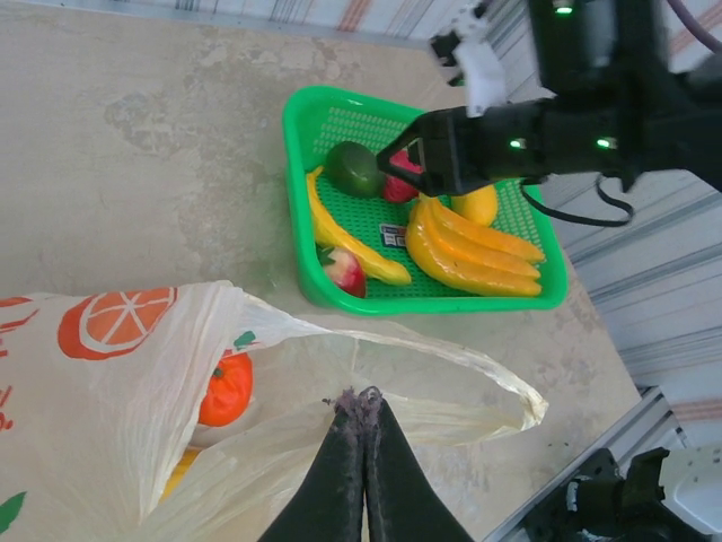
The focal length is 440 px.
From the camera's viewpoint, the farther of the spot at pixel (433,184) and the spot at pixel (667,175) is the spot at pixel (667,175).
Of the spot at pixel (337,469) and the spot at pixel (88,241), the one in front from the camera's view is the spot at pixel (337,469).
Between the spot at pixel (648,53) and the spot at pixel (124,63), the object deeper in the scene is the spot at pixel (124,63).
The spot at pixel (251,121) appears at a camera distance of 21.4 in.
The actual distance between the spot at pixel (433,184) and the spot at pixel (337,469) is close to 12.4 in.
